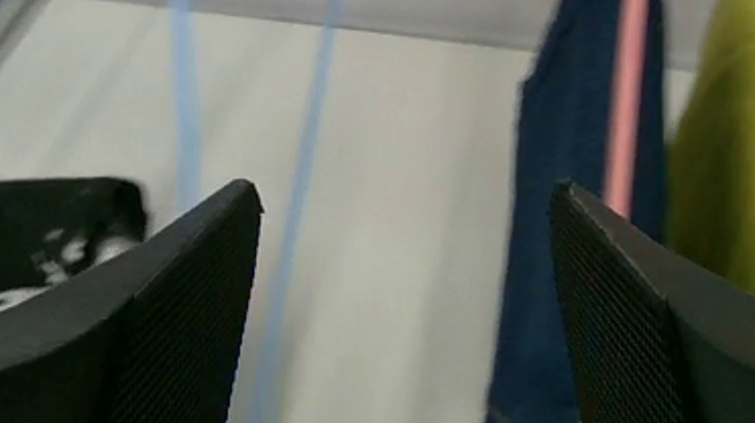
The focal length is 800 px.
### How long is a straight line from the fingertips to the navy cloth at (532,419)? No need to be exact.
16cm

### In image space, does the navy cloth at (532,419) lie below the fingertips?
yes

